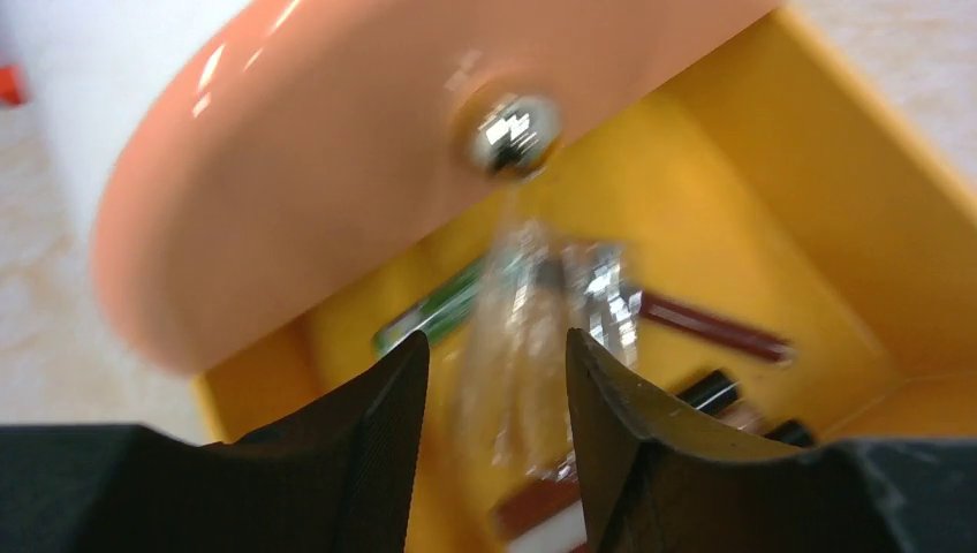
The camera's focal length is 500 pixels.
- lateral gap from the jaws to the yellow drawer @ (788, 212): right 11.8 cm
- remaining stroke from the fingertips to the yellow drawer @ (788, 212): 6.8 cm
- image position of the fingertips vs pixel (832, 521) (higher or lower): higher
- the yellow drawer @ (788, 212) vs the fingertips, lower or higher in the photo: higher
